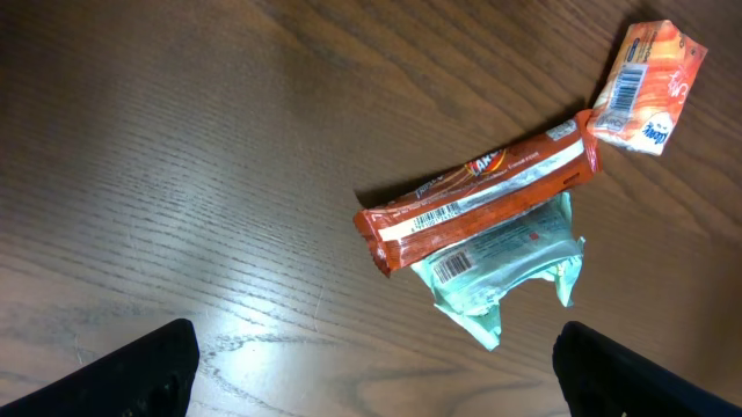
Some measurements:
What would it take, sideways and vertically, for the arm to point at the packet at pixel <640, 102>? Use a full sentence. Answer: The sideways and vertical offset from the gripper's axis to the packet at pixel <640, 102> is 0.166 metres right and 0.030 metres up.
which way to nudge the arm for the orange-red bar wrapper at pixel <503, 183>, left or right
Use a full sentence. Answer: Compared with the jaws, the orange-red bar wrapper at pixel <503, 183> is off to the right.
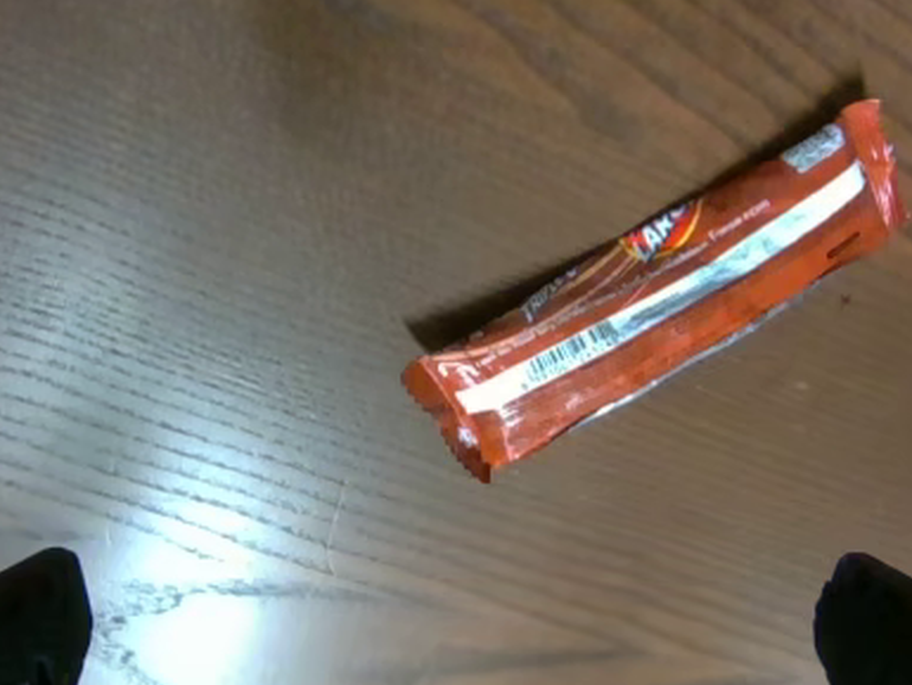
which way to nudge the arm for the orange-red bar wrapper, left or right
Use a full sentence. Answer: Compared with the jaws, the orange-red bar wrapper is off to the right.
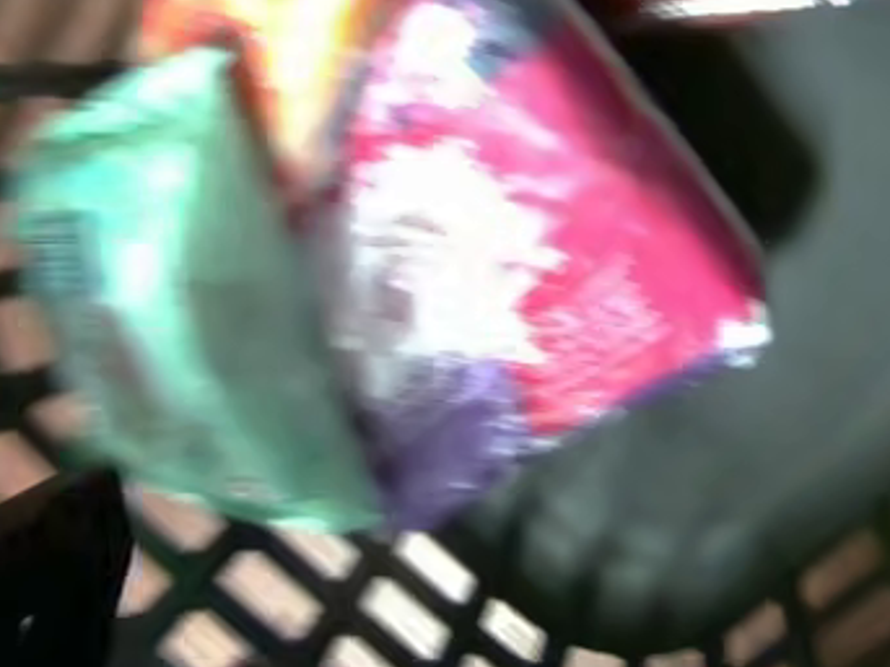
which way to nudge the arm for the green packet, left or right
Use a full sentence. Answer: Compared with the jaws, the green packet is off to the left.
